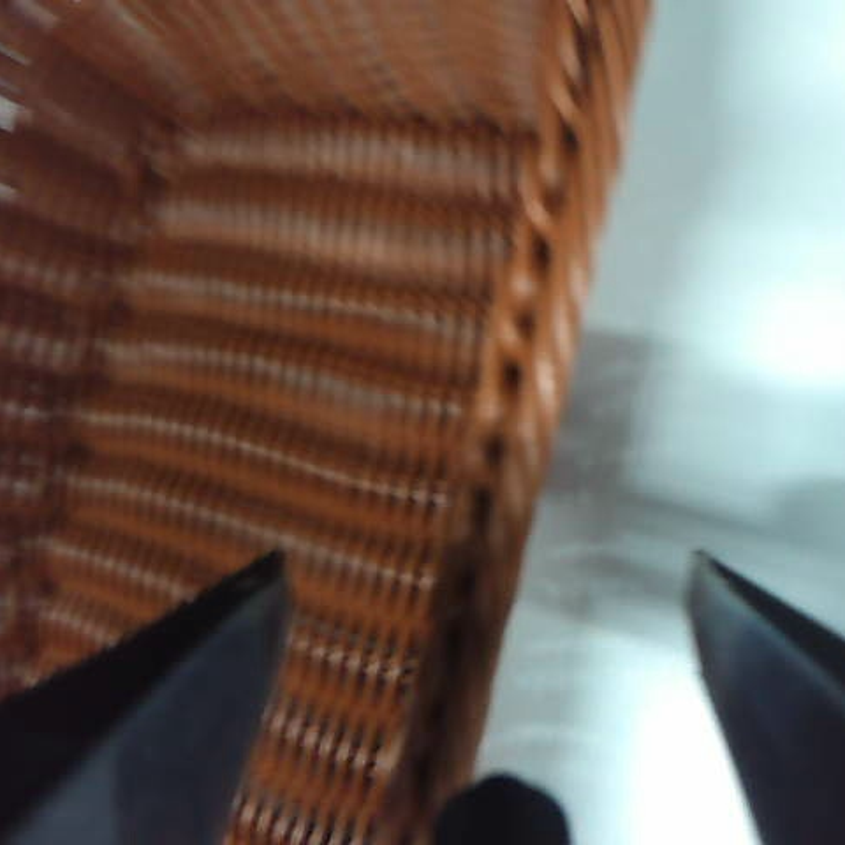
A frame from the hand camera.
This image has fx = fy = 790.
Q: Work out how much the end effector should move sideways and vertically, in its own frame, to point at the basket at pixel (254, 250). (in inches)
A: left by 2.6, then up by 1.4
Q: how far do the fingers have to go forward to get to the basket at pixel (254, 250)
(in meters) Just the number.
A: 0.111
